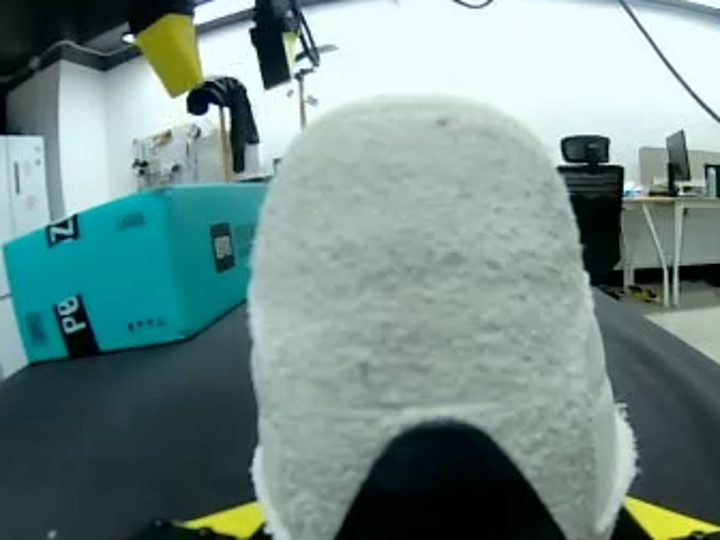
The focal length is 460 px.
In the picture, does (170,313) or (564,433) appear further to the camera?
(170,313)

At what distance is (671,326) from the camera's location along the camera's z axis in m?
2.13

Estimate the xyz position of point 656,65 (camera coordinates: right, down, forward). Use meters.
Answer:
(2.205, -1.762, 2.762)

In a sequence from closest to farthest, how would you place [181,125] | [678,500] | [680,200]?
1. [678,500]
2. [680,200]
3. [181,125]

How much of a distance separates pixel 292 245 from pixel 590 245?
8.395 ft

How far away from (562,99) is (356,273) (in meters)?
3.47

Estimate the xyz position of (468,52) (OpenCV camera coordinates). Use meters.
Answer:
(0.703, -1.616, 2.970)

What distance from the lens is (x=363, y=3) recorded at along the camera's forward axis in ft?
9.78

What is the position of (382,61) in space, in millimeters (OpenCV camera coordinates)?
(101, -1531, 3055)

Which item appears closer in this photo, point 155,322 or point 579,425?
point 579,425

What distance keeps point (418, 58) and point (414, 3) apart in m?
0.47

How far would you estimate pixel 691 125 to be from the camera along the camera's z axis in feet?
9.21

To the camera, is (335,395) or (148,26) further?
(148,26)

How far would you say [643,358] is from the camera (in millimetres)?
223

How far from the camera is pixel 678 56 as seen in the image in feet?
8.85

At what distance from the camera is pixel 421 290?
63 mm

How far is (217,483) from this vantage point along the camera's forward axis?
179 millimetres

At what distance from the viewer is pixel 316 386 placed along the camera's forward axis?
65 millimetres

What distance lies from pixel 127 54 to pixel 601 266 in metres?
3.94

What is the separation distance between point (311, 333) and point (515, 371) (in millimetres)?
30

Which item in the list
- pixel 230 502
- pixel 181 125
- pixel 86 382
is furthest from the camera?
pixel 181 125

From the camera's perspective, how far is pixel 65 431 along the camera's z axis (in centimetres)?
25.9

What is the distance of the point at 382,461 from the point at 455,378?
0.02 meters
